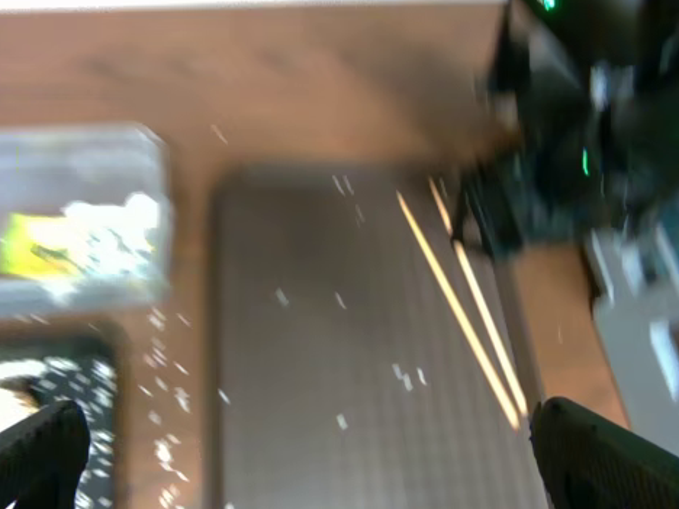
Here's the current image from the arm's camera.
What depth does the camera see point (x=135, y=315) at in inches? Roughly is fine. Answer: 16 in or so.
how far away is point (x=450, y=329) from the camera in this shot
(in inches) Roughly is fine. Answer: It's about 18 in away.
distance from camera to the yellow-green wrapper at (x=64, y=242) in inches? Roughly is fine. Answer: It's about 16 in away.
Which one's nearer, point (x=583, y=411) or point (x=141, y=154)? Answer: That would be point (x=583, y=411).
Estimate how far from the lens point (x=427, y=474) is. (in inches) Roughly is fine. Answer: It's 16 in away.
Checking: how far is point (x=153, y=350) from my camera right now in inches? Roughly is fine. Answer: It's 16 in away.
